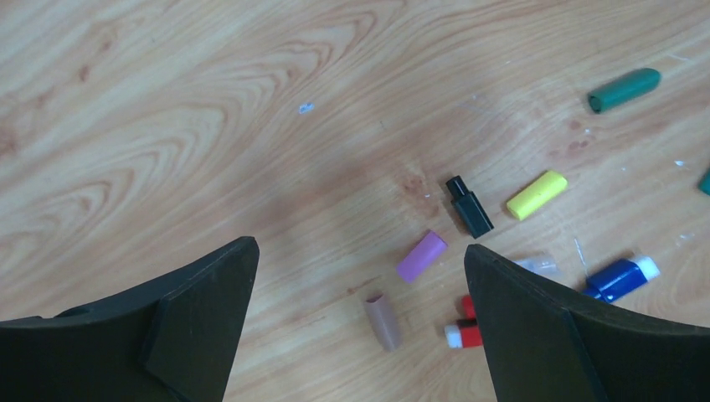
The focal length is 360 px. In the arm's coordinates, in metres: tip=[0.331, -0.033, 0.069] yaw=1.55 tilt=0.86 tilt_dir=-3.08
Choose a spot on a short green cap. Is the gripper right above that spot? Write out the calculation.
Short green cap: at (637, 83)
Spot straight below the gripper: (370, 235)
Error right in the image ~ 0.135 m
Error up in the image ~ 0.082 m
Image right, in the arm's axes = (cos(yaw), sin(yaw)) = (cos(1.55), sin(1.55)) = (0.021, 1.000)
Image up, in the arm's axes = (-sin(yaw), cos(yaw)) = (-1.000, 0.021)
Move = error right * image right + error up * image up = 0.135 * (0.021, 1.000) + 0.082 * (-1.000, 0.021) = (-0.079, 0.137) m
New position = tip + move = (0.331, -0.033) + (-0.079, 0.137) = (0.252, 0.104) m
Distance to move = sqrt((-0.079)**2 + 0.137**2) = 0.158 m
Lined up (within 0.02 m)? 0.158 >= 0.02, so no
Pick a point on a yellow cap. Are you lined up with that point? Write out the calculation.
Yellow cap: at (548, 186)
Spot straight below the gripper: (370, 235)
Error right in the image ~ 0.093 m
Error up in the image ~ 0.029 m
Image right, in the arm's axes = (cos(yaw), sin(yaw)) = (cos(1.55), sin(1.55)) = (0.021, 1.000)
Image up, in the arm's axes = (-sin(yaw), cos(yaw)) = (-1.000, 0.021)
Move = error right * image right + error up * image up = 0.093 * (0.021, 1.000) + 0.029 * (-1.000, 0.021) = (-0.027, 0.094) m
New position = tip + move = (0.331, -0.033) + (-0.027, 0.094) = (0.304, 0.061) m
Distance to move = sqrt((-0.027)**2 + 0.094**2) = 0.098 m
Lined up (within 0.02 m)? 0.098 >= 0.02, so no
